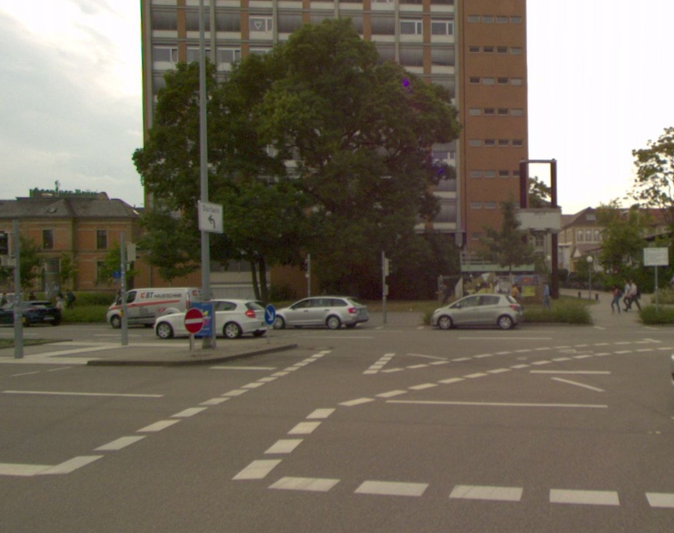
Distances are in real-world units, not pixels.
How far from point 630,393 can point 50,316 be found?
32.7 meters

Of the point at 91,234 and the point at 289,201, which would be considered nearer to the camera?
the point at 289,201

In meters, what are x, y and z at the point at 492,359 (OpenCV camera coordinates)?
(3.77, 2.23, 12.26)

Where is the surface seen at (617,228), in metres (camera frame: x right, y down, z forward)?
(30.58, -4.24, 52.79)

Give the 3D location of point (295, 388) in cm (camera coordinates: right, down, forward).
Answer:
(-60, 216, 998)

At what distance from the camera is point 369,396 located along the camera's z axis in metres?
8.55

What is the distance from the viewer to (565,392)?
787 cm

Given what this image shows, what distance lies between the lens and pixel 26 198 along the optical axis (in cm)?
8688

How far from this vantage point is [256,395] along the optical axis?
9.53 meters

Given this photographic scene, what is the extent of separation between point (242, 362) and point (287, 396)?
191 inches

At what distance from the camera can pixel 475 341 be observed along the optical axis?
16724mm

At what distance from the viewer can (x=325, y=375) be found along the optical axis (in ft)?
36.8

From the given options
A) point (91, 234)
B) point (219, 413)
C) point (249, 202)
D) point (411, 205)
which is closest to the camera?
point (219, 413)

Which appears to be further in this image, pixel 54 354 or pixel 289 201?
pixel 289 201

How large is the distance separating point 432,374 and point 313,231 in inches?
957

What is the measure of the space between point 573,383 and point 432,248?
33.6m

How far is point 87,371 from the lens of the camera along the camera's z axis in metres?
13.9

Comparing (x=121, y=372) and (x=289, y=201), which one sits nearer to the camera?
(x=121, y=372)

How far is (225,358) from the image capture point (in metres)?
14.1

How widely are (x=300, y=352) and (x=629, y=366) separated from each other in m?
8.87

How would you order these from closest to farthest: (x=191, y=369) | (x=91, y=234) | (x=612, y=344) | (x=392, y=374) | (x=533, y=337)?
(x=392, y=374), (x=191, y=369), (x=612, y=344), (x=533, y=337), (x=91, y=234)

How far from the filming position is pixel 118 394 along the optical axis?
10422 mm

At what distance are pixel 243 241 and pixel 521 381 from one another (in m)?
29.2
